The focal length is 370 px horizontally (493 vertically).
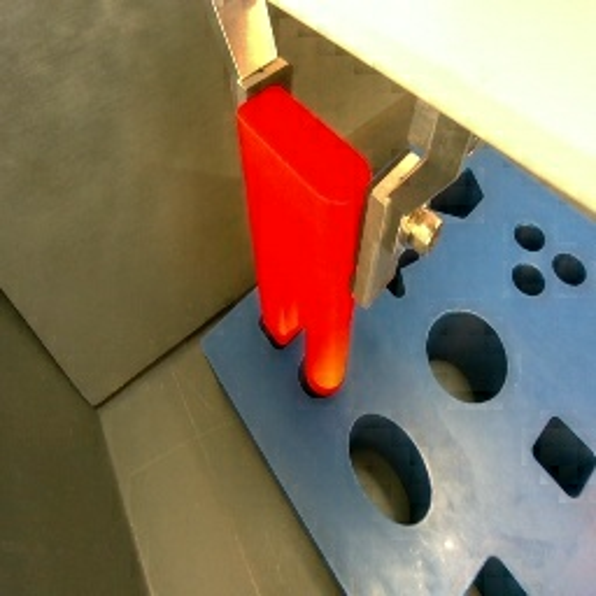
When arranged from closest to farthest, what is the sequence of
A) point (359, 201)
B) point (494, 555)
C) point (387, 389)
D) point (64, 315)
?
point (359, 201), point (494, 555), point (387, 389), point (64, 315)

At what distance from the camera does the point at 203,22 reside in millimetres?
247

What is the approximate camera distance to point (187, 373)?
26.3cm

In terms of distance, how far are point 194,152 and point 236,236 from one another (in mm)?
53

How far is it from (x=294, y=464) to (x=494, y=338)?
0.411ft

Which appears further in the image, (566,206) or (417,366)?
(566,206)

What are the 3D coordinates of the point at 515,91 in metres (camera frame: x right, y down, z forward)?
(0.039, -0.027, 0.062)

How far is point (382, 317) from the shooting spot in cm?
21.4

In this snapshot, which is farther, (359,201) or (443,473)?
(443,473)

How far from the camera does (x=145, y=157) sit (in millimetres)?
244

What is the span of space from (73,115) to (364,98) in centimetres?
21.4

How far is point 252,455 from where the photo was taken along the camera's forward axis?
23.6 cm

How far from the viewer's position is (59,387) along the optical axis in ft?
0.766

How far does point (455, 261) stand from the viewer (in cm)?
22.7

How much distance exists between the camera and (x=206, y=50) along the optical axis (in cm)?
24.9

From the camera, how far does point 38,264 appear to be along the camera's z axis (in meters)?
0.229

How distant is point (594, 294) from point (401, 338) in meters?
0.116

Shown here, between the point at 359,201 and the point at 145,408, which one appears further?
the point at 145,408

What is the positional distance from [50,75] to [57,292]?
100 mm

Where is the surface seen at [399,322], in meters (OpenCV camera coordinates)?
(0.063, 0.010, 0.212)

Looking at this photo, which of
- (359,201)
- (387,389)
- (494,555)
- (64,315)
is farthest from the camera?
(64,315)

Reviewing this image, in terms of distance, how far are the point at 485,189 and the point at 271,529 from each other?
0.719 feet

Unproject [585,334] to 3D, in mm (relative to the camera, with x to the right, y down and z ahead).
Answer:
(164, 14, 201)
